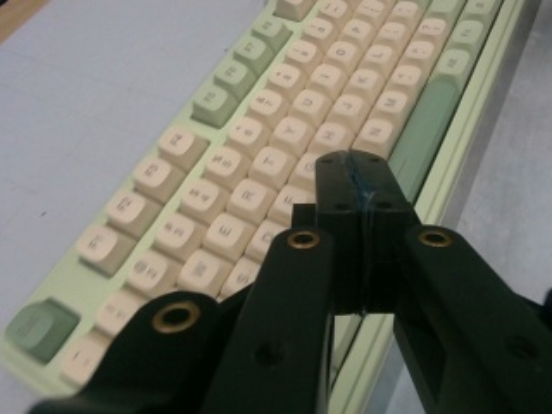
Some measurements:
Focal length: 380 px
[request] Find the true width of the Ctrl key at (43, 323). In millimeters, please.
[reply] roughly 20 millimeters
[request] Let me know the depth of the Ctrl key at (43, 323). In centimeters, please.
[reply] roughly 14.2 centimeters
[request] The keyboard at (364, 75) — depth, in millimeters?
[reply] roughly 190 millimeters
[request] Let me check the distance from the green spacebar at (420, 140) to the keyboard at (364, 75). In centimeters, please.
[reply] roughly 4.9 centimeters
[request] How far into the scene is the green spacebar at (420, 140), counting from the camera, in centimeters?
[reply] roughly 16.8 centimeters
